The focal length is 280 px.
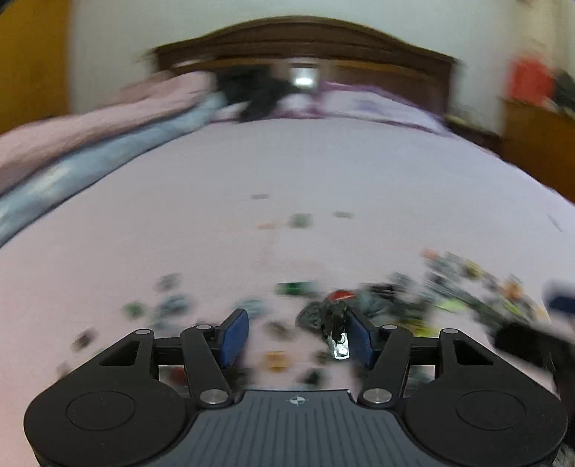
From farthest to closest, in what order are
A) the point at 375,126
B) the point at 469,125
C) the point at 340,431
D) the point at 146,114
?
1. the point at 469,125
2. the point at 375,126
3. the point at 146,114
4. the point at 340,431

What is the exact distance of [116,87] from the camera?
64.86 inches

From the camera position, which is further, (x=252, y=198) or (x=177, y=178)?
(x=177, y=178)

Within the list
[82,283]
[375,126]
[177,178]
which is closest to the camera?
[82,283]

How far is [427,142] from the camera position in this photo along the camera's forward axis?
32.58 inches

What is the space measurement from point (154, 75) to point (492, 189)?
198.5cm

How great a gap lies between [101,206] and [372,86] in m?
1.642

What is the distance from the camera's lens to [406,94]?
148.2cm

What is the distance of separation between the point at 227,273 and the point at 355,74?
67.09 inches

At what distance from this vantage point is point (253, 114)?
1.178 meters

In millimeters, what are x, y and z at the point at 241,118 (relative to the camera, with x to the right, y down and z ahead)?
(-211, -520, 1164)

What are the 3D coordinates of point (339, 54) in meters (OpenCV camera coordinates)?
(0.320, -1.155, 1.488)

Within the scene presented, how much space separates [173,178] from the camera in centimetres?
44.0

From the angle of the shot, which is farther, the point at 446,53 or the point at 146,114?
the point at 446,53

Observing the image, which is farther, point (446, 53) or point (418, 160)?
point (446, 53)

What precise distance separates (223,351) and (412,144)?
0.837 metres

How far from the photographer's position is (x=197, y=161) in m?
0.535

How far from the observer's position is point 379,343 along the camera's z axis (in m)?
0.093

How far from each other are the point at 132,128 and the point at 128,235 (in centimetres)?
58.7

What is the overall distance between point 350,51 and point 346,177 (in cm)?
154.5

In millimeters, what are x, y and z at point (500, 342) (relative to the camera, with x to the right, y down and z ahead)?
(143, 71, 134)

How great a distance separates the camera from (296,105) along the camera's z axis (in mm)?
1226

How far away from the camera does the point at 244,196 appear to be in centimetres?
35.0
